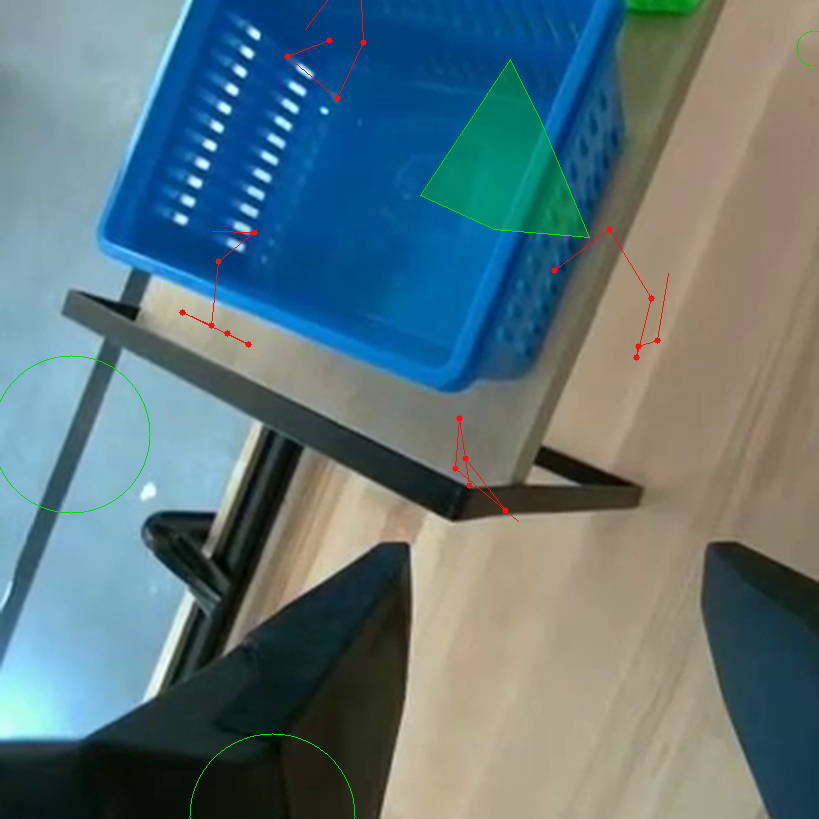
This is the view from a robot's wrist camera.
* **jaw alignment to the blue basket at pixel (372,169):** 5.6 cm to the left and 5.2 cm up
